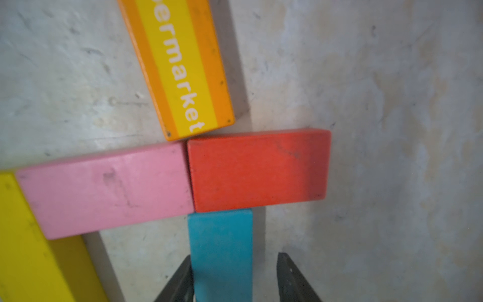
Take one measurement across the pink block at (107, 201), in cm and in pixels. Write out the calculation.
Real size ≈ 2.9 cm
Edge pixels: (99, 154), (112, 227)
Size in pixels = sqrt((112 - 99)^2 + (227 - 154)^2) = 74 px
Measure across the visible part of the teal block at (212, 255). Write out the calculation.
Real size ≈ 2.8 cm
Edge pixels: (191, 255), (252, 255)
Size in pixels = 252 - 191 = 61 px
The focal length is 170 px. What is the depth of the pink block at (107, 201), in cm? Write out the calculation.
Distance from the camera = focal length * real size / size in pixels = 170 * 2.9 / 74 = 6.7 cm
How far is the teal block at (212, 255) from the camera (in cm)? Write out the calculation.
Distance from the camera = focal length * real size / size in pixels = 170 * 2.8 / 61 = 7.8 cm
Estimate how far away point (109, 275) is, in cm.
9.0
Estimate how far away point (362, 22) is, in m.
0.07
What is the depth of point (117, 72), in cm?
6.7
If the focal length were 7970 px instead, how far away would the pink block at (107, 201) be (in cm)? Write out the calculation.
Distance from the camera = focal length * real size / size in pixels = 7970 * 2.9 / 74 = 312.3 cm
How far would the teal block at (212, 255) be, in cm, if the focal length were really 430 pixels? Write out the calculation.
Distance from the camera = focal length * real size / size in pixels = 430 * 2.8 / 61 = 19.7 cm
